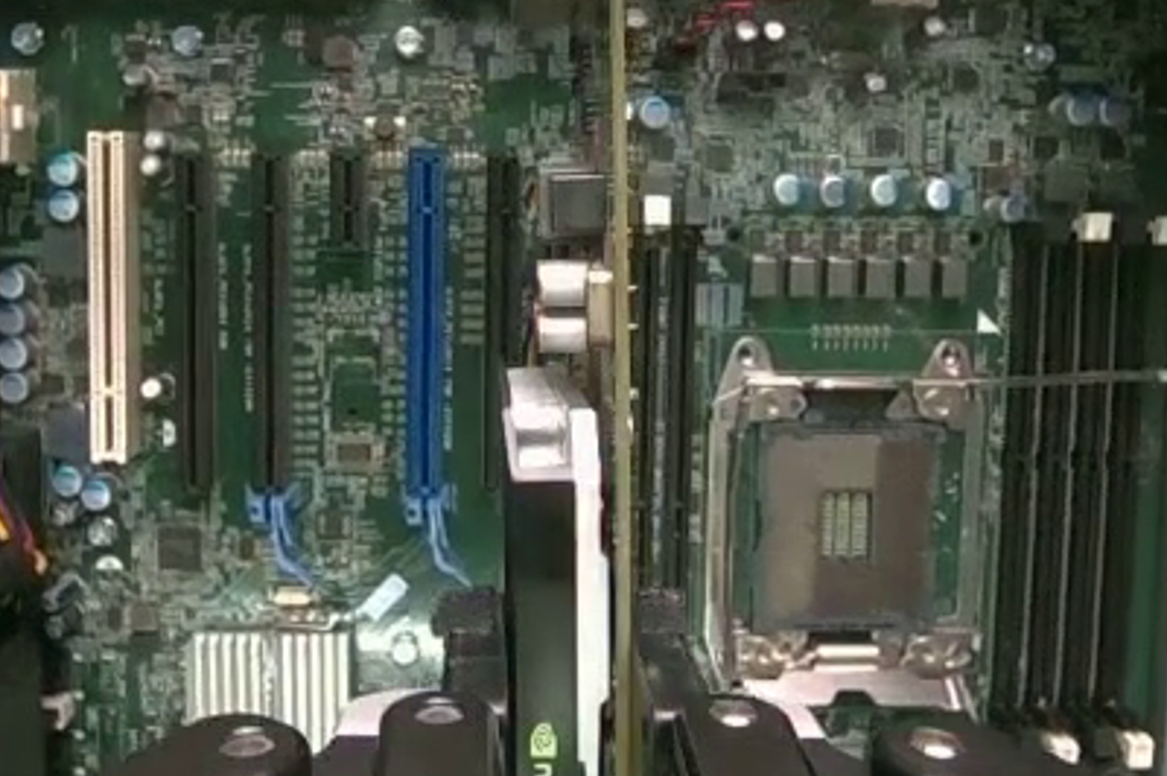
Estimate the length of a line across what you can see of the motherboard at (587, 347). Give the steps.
Real size ~ 27.6 cm
Endpoints: (2, 386), (1030, 319)
Size in pixels = sqrt((1030 - 2)**2 + (386 - 319)**2) = 1030 px
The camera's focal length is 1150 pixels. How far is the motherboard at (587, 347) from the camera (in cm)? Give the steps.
Depth = focal length * real size / size in pixels = 1150 * 27.6 / 1030 = 30.8 cm
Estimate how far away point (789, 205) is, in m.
0.30
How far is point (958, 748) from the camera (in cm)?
9.9
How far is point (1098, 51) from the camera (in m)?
0.31
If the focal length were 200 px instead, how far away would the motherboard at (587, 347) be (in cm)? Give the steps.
Depth = focal length * real size / size in pixels = 200 * 27.6 / 1030 = 5.4 cm
